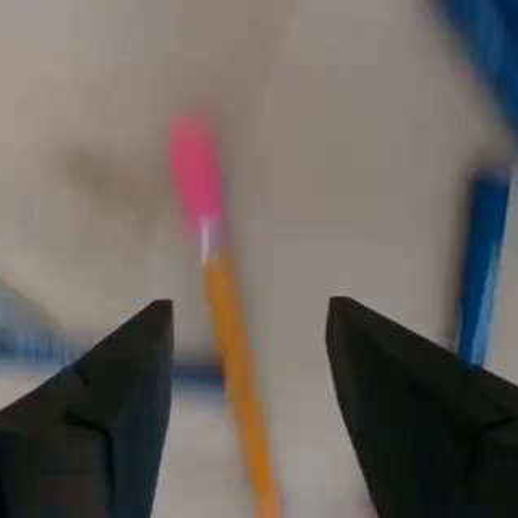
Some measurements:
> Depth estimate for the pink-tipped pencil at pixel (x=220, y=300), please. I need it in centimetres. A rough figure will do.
Around 14 cm.
